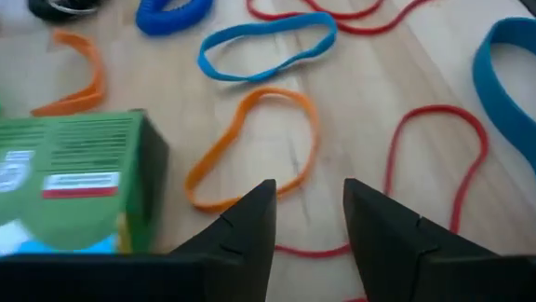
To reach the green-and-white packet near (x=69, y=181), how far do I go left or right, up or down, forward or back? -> 8.0 centimeters to the left / 0.9 centimeters up / 1.1 centimeters back
